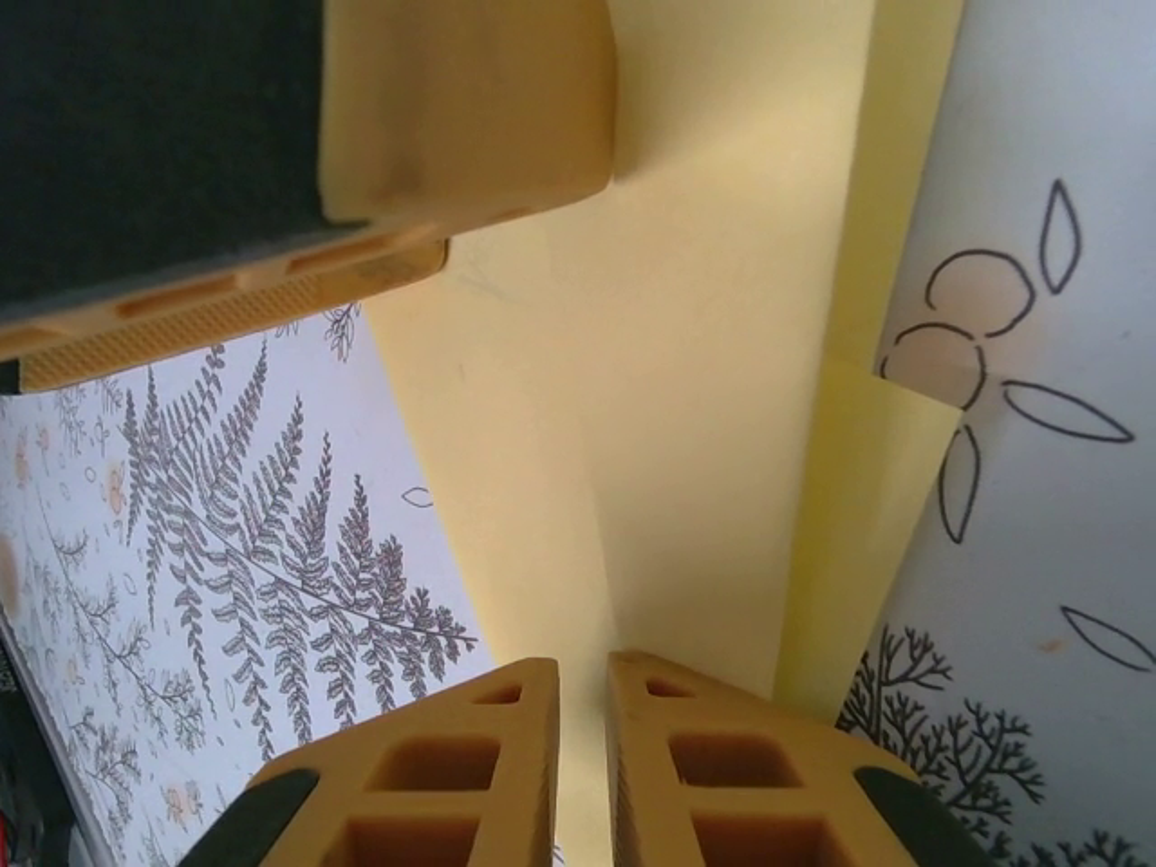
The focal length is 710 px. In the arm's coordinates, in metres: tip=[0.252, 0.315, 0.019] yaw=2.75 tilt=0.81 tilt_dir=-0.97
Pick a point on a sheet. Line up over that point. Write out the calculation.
Sheet: at (1008, 667)
Where the gripper would land: (606, 681)
Offset right in the image ~ 0.048 m
Offset up in the image ~ 0.013 m
Image right, in the arm's axes = (cos(yaw), sin(yaw)) = (cos(2.75), sin(2.75)) = (-0.924, 0.382)
Image up, in the arm's axes = (-sin(yaw), cos(yaw)) = (-0.382, -0.924)
Move = offset right * image right + offset up * image up = 0.048 * (-0.924, 0.382) + 0.013 * (-0.382, -0.924) = (-0.049, 0.006) m
New position = tip + move = (0.252, 0.315) + (-0.049, 0.006) = (0.203, 0.321) m
Distance to move = sqrt((-0.049)**2 + 0.006**2) = 0.049 m
Already lined up (within 0.02 m)? 0.049 >= 0.02, so no
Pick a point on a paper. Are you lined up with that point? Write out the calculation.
Paper: at (880, 438)
Where the gripper would land: (606, 681)
Offset right in the image ~ 0.037 m
Offset up in the image ~ 0.035 m
Image right, in the arm's axes = (cos(yaw), sin(yaw)) = (cos(2.75), sin(2.75)) = (-0.924, 0.382)
Image up, in the arm's axes = (-sin(yaw), cos(yaw)) = (-0.382, -0.924)
Move = offset right * image right + offset up * image up = 0.037 * (-0.924, 0.382) + 0.035 * (-0.382, -0.924) = (-0.048, -0.018) m
New position = tip + move = (0.252, 0.315) + (-0.048, -0.018) = (0.204, 0.297) m
Distance to move = sqrt((-0.048)**2 + (-0.018)**2) = 0.051 m
Lined up (within 0.02 m)? 0.051 >= 0.02, so no
